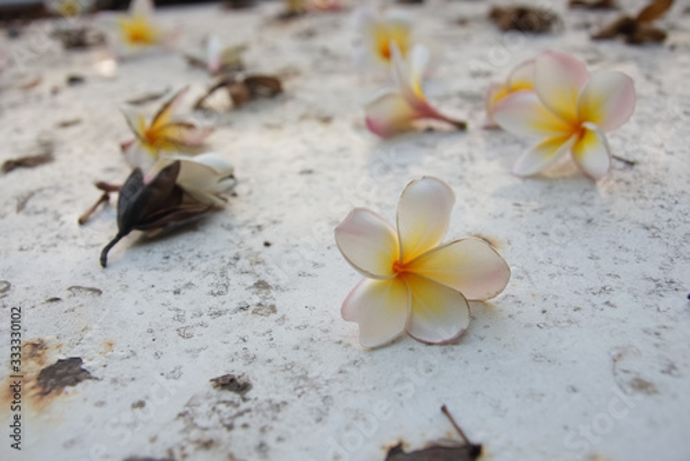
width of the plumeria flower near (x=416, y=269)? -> Around 6.6cm
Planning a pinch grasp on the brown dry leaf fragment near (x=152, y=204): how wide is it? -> Around 2.9cm
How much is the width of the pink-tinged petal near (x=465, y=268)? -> Around 2.0cm
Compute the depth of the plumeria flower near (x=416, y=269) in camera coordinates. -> Around 36.0cm
